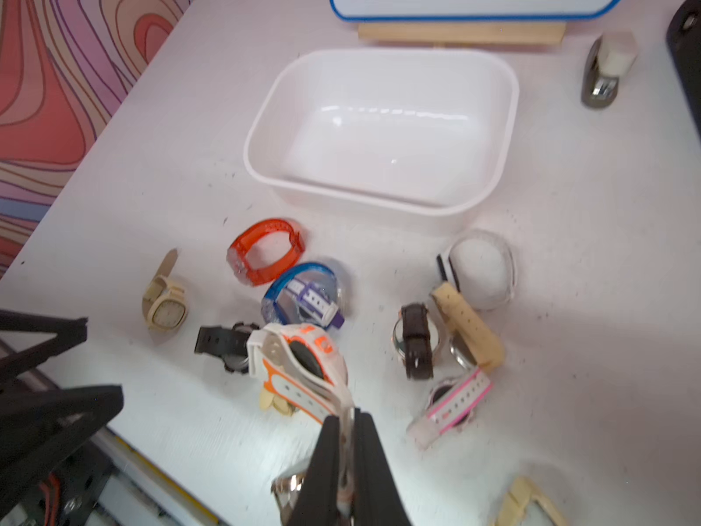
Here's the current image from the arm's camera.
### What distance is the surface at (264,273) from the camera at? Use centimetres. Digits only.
29.9

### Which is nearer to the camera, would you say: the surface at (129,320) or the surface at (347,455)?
surface at (347,455)

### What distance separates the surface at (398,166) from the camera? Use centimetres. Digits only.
32.9

